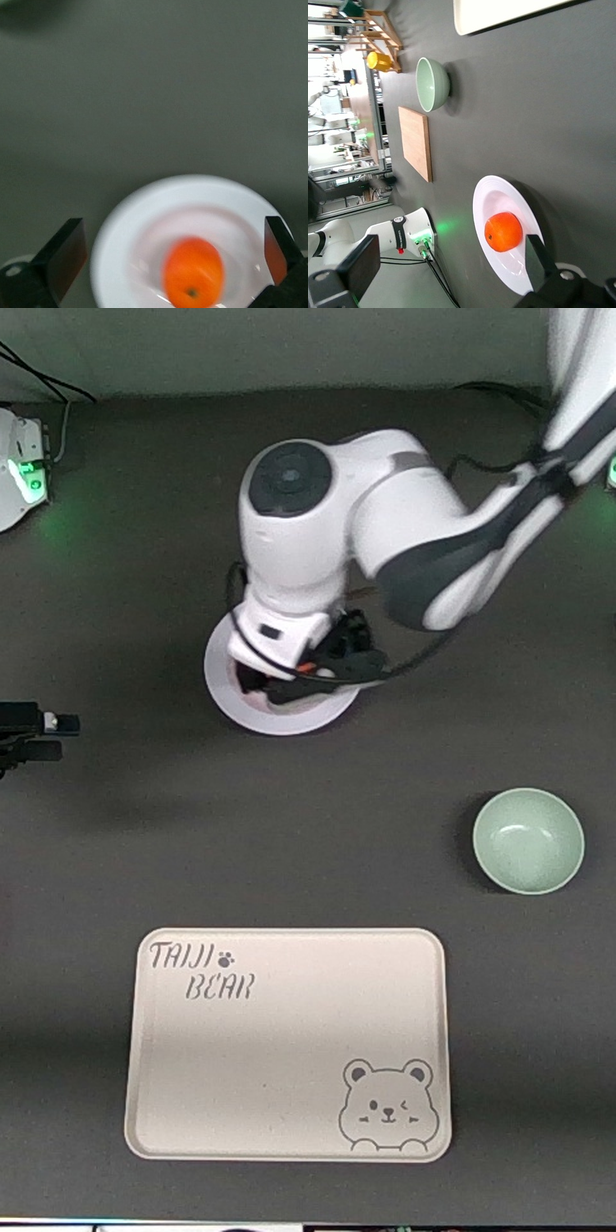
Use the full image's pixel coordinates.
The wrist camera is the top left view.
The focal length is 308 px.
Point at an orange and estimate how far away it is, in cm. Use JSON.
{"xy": [193, 272], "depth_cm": 32.1}
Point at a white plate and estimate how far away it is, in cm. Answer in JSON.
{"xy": [122, 245], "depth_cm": 34.0}
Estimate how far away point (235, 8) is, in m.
0.327
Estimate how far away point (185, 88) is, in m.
0.337
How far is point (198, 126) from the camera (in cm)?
34.3
